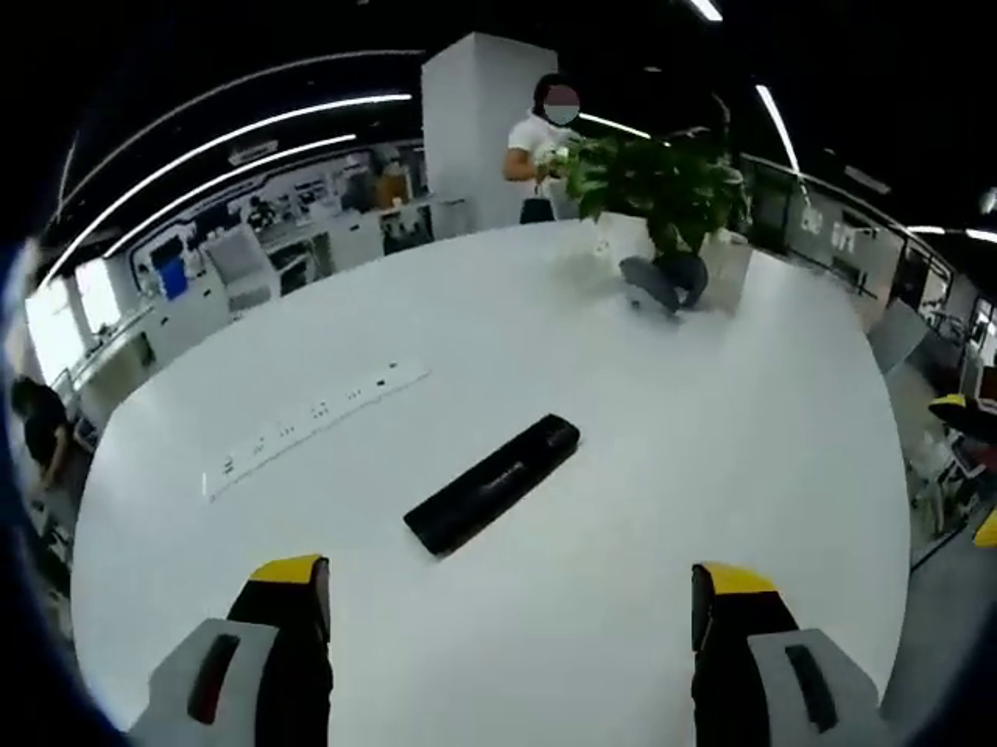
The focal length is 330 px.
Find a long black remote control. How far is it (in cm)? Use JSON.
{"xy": [479, 497], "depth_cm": 22.2}
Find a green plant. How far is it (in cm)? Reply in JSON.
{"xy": [683, 185], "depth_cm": 38.4}
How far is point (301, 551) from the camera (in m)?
0.192
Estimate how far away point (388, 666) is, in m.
0.136
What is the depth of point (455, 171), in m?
2.188
